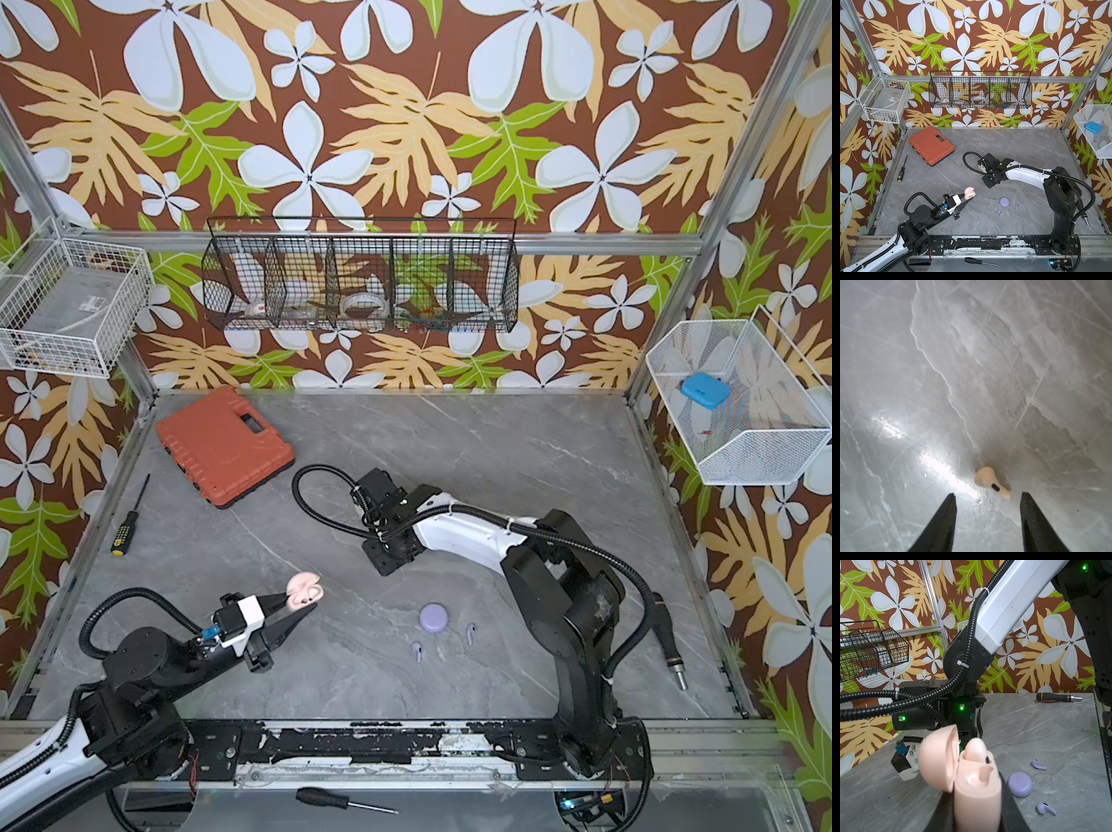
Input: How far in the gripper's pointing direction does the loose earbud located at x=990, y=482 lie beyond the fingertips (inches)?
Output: 0.9
